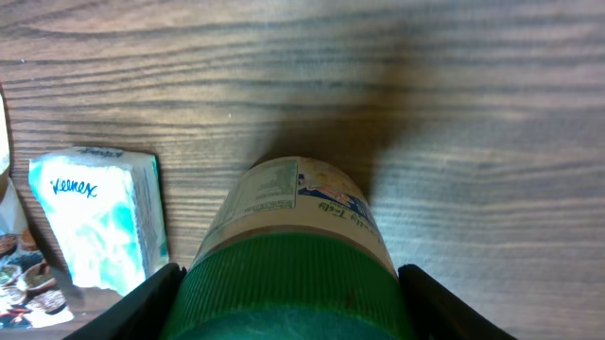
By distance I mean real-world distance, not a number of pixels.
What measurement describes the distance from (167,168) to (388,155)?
0.11 m

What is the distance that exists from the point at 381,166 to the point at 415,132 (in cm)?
2.0

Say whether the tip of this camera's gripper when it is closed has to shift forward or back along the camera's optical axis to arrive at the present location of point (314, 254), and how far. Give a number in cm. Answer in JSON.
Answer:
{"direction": "back", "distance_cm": 2.4}

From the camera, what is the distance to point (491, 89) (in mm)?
111

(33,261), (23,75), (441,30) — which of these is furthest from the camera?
(33,261)

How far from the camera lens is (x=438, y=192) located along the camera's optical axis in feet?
0.43

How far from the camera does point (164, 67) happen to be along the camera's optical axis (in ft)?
0.44

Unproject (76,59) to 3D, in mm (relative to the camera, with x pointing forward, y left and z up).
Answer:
(141, 104, 51)

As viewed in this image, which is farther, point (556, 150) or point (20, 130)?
point (20, 130)

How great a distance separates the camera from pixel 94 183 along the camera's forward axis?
0.438 feet

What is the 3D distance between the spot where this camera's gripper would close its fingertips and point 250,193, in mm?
31

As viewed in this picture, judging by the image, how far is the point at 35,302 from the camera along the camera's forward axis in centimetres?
19.6

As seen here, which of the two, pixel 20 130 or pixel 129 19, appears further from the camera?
pixel 20 130

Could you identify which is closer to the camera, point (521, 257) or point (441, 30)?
point (441, 30)

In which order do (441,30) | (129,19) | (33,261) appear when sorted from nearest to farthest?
1. (441,30)
2. (129,19)
3. (33,261)

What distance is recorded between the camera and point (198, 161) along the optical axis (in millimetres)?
150

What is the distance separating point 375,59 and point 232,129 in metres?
0.07

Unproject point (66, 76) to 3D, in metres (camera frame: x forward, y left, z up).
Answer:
(0.146, 0.113, 0.044)

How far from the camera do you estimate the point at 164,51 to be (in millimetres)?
131

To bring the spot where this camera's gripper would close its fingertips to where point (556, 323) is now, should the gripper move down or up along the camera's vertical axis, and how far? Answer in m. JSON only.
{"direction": "down", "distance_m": 0.039}

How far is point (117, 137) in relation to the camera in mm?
155

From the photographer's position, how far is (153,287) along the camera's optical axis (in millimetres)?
71

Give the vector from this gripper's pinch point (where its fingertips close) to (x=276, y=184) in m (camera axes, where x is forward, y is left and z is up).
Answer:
(0.007, 0.008, 0.029)

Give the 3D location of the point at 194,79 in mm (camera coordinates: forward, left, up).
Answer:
(133, 46, 39)

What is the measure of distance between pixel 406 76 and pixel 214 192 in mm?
104
